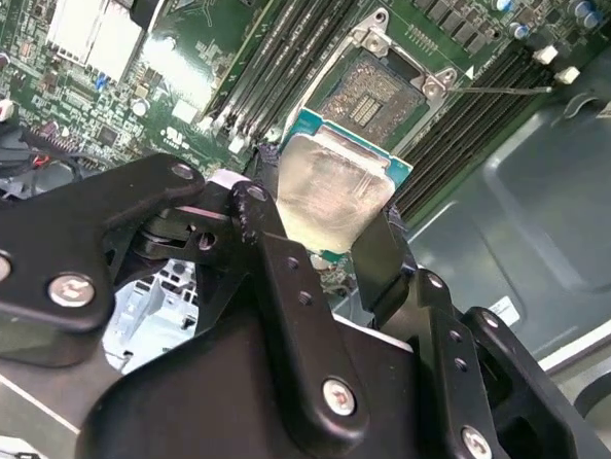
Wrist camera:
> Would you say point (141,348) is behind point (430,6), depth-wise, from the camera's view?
yes
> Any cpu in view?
yes
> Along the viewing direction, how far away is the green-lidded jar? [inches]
I can't tell, because I don't see any green-lidded jar.
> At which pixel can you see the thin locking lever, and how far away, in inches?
(506,91), 9.9 in
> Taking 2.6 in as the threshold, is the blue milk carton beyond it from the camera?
There isn't a blue milk carton in this view.
